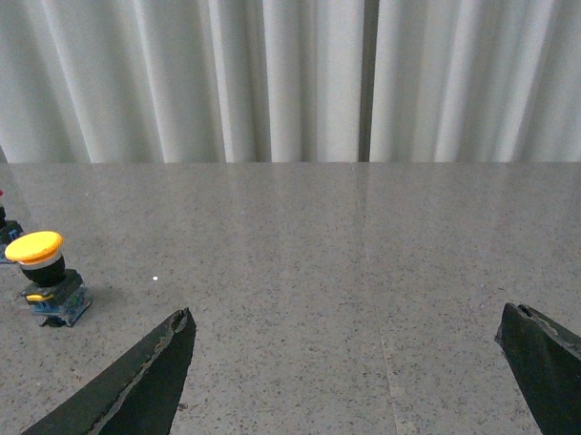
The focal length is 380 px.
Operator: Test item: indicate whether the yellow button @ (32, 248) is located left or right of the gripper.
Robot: left
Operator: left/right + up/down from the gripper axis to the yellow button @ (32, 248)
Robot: left by 21.9 cm, down by 8.6 cm
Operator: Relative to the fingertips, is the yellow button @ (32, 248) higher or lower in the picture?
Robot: higher
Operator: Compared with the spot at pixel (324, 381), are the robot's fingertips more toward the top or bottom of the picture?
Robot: top
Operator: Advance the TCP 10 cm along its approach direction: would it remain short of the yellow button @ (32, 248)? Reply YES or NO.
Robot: YES
